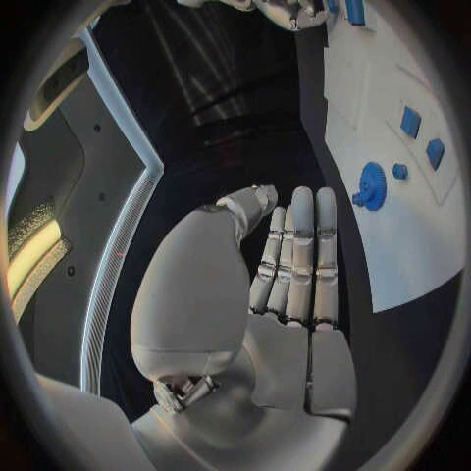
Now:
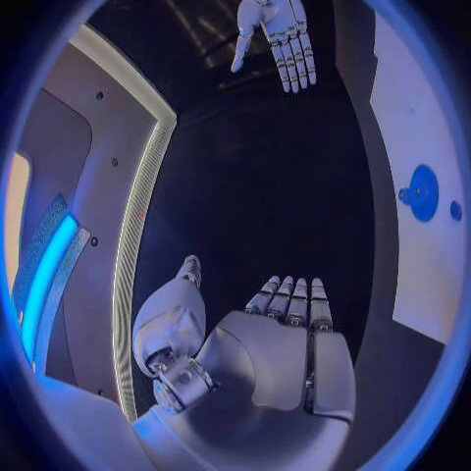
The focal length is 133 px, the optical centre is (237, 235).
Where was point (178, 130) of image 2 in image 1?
[163, 180]
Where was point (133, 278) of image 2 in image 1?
[106, 321]
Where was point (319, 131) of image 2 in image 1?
[290, 181]
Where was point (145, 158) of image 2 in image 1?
[130, 201]
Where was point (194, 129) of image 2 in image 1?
[179, 180]
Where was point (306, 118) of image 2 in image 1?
[279, 170]
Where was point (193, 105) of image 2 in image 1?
[180, 158]
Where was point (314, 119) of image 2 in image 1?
[285, 171]
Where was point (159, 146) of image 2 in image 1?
[144, 192]
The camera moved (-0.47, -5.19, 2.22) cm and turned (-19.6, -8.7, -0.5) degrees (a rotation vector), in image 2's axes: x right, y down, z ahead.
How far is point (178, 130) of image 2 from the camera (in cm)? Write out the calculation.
In image 1: (163, 180)
Lens distortion: too large to triangulate
Depth ≈ 125.8 cm
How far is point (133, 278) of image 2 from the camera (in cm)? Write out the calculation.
In image 1: (106, 321)
Lens distortion: too large to triangulate
Depth ≈ 96.1 cm
